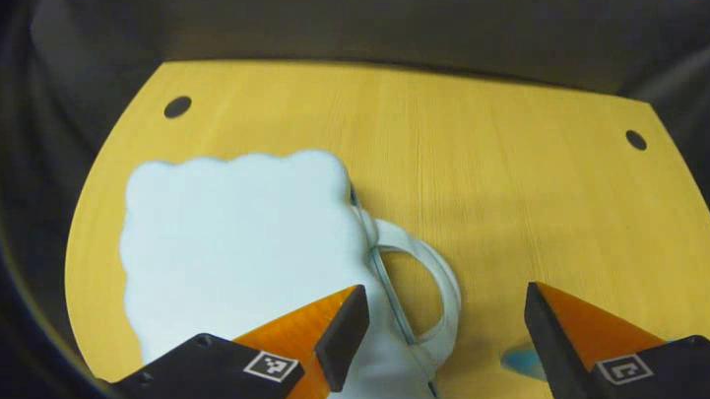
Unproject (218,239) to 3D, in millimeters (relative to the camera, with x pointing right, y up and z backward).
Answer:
(-105, -36, -221)

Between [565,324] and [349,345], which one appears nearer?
[565,324]

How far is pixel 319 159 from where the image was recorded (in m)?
0.261

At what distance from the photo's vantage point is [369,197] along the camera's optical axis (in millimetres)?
375

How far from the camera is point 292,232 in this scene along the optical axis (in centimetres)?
22.5

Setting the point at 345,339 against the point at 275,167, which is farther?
the point at 275,167

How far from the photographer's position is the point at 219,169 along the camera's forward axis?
252 mm

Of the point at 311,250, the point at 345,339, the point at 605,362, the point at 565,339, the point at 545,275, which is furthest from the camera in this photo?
the point at 545,275

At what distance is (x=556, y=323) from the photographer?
0.306ft

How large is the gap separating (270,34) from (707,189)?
92.1cm

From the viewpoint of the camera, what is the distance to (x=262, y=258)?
0.214 m

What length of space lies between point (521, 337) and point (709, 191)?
1.874 feet

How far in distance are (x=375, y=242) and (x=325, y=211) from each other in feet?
0.186

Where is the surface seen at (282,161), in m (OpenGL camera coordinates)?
(-0.063, 0.034, -0.261)

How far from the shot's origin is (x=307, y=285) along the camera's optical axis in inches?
7.99

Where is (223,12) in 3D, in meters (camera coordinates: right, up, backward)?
(-0.252, 0.325, -0.407)

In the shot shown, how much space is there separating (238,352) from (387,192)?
30.8 centimetres

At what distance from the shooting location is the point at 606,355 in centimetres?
6.5

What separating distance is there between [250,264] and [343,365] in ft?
0.394

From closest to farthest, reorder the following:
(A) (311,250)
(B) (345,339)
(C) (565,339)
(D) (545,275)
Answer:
1. (C) (565,339)
2. (B) (345,339)
3. (A) (311,250)
4. (D) (545,275)

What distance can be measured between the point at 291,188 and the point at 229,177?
5.6 centimetres

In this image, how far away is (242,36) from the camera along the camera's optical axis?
0.455 m

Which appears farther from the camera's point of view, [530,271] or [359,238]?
[530,271]
